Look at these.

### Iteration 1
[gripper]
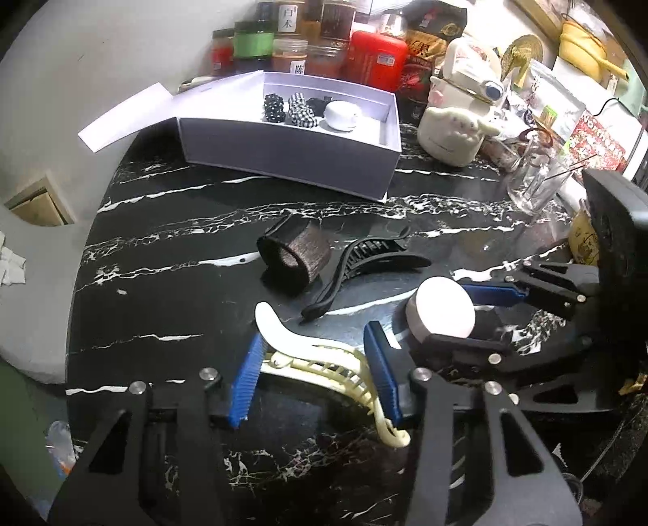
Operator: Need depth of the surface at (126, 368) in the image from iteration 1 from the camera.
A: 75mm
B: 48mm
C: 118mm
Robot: C
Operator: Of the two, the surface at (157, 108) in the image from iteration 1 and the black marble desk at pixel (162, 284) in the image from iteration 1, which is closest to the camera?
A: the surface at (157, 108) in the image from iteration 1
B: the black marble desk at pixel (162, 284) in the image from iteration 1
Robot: B

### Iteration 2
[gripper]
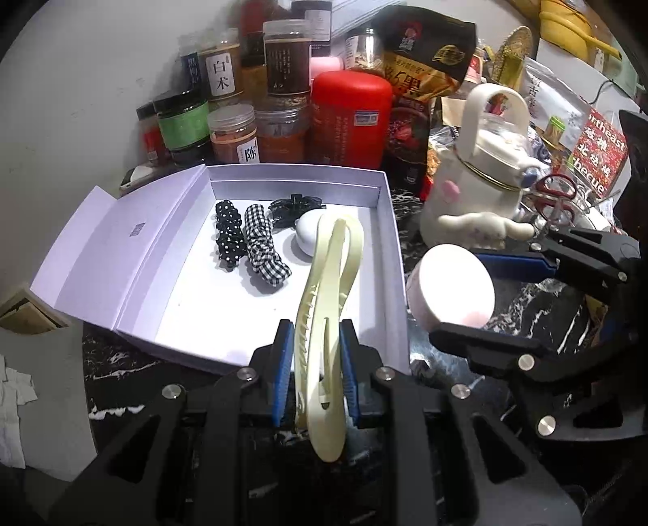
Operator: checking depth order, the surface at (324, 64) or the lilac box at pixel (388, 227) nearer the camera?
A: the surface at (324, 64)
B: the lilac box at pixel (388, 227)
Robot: B
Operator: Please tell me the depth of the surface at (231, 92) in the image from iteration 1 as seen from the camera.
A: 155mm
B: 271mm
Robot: B
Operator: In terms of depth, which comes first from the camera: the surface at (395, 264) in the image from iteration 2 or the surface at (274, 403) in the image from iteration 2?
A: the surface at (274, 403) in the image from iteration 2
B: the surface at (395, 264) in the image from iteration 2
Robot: A
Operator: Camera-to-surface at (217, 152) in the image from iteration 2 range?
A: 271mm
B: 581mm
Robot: A
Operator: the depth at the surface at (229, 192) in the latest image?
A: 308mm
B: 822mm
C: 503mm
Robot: A
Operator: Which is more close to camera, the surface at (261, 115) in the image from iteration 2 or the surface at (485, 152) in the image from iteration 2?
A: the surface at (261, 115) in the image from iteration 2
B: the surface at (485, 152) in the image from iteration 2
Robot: B
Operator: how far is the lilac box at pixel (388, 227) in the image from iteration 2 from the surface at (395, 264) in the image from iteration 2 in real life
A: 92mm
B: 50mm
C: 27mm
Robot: B
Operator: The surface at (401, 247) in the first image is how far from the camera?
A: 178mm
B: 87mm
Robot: A
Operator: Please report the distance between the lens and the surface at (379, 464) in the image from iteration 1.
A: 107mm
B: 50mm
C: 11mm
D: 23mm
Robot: A
